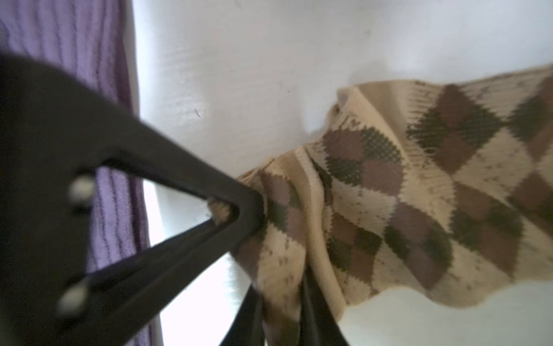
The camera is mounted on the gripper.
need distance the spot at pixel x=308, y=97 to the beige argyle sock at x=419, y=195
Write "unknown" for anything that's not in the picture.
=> roughly 6.6 cm
